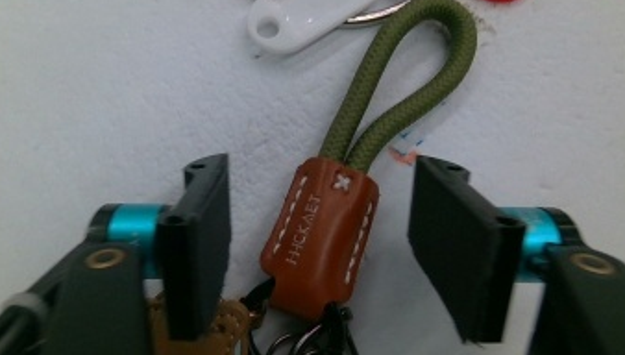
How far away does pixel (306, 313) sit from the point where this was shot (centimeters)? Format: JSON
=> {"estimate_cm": 9.6}
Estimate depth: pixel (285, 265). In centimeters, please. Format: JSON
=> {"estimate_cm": 9.5}
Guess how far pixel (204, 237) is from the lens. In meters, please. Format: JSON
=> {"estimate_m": 0.070}
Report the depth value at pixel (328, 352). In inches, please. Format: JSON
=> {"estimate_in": 4.0}
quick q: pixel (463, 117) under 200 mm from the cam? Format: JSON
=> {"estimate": true}
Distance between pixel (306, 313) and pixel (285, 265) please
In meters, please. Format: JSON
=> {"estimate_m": 0.013}
